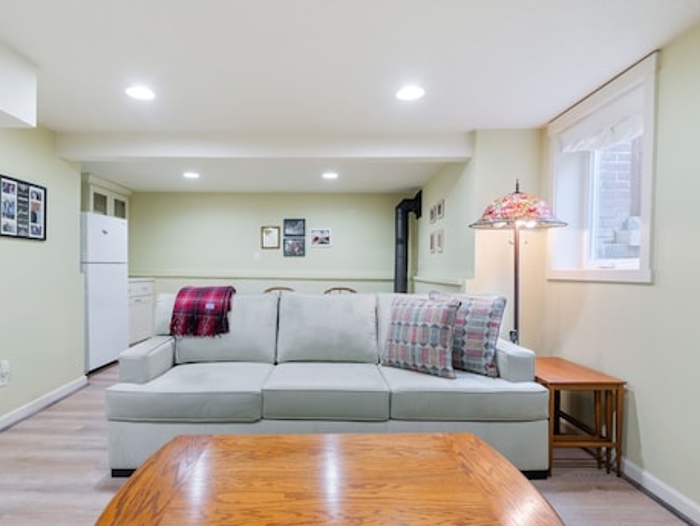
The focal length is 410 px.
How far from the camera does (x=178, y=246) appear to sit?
5527mm

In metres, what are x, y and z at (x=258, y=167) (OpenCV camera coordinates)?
(-0.92, -0.93, 4.06)

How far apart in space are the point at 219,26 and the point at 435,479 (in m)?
2.00

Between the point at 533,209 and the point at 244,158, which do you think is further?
the point at 244,158

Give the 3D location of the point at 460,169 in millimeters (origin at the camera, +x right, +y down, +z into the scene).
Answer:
(918, -783, 3629)

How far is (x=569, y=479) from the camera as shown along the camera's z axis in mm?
2172

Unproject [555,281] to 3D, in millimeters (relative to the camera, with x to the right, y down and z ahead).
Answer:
(1437, 140, 3030)

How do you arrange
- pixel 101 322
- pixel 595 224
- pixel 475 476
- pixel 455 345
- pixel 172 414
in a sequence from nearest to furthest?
pixel 475 476 < pixel 172 414 < pixel 455 345 < pixel 595 224 < pixel 101 322

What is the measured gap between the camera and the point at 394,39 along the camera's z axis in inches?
78.6

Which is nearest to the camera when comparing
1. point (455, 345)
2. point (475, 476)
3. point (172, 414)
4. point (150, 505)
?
point (150, 505)

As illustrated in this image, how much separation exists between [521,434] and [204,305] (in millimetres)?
1985

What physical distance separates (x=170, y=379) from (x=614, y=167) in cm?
303

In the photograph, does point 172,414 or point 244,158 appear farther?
point 244,158

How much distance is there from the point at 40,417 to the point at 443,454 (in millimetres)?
2882

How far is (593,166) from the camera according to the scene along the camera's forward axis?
2970mm

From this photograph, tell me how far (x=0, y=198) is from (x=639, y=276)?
12.4 feet

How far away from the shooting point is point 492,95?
8.70ft

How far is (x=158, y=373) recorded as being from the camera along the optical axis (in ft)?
7.39

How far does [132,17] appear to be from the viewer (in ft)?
5.76

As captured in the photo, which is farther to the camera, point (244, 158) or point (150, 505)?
point (244, 158)

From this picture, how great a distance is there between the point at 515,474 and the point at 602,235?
6.87 ft

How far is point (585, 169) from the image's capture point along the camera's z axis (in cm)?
302

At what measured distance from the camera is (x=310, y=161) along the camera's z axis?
3467mm
